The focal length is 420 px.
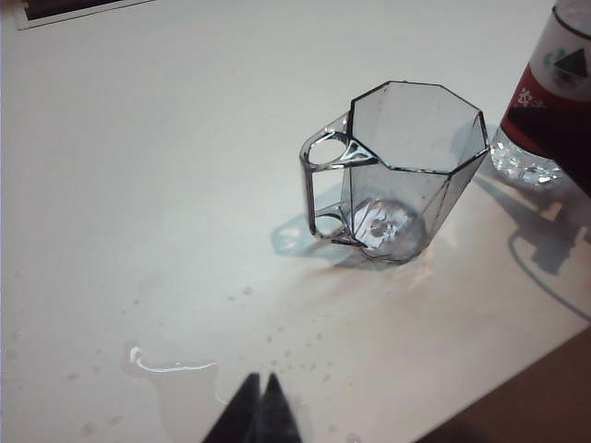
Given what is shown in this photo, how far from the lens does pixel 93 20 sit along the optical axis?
0.49m

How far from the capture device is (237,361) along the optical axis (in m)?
0.26

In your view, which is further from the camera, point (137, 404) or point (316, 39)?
point (316, 39)

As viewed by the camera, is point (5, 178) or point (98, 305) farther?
point (5, 178)

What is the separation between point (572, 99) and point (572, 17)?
0.166 ft

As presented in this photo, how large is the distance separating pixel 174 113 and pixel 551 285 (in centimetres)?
34.7

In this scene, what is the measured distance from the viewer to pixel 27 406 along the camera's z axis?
9.48 inches

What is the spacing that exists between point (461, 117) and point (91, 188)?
0.923 ft

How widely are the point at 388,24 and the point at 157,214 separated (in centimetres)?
36.3

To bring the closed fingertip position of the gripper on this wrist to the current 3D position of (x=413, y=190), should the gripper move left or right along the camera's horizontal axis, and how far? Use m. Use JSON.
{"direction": "right", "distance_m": 0.072}

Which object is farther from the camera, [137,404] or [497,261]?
[497,261]

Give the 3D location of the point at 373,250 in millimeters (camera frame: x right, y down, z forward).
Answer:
(50, 20, 296)

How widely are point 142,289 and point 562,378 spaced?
27.5cm

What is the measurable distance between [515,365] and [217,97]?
1.114 feet

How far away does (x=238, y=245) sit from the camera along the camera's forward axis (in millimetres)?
311

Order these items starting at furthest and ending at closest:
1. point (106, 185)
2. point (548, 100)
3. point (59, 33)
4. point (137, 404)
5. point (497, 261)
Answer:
point (59, 33)
point (106, 185)
point (497, 261)
point (548, 100)
point (137, 404)

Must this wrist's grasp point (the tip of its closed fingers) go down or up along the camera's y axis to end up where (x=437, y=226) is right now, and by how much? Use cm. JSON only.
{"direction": "up", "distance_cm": 3.5}

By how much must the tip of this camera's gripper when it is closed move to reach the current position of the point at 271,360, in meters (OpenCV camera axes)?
(-0.010, 0.048, 0.166)

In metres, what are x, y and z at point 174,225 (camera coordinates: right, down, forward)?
(-0.098, 0.002, 0.320)

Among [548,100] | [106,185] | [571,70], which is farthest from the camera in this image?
[106,185]

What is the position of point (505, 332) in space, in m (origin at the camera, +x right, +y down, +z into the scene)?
(0.132, 0.072, 0.275)

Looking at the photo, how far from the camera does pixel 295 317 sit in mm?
277

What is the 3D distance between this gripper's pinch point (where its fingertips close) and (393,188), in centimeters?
16.8

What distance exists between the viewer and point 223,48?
18.31 inches

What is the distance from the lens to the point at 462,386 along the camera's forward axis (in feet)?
0.83

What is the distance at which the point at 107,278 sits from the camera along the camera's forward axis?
0.956 feet

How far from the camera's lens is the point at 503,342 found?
27.1 centimetres
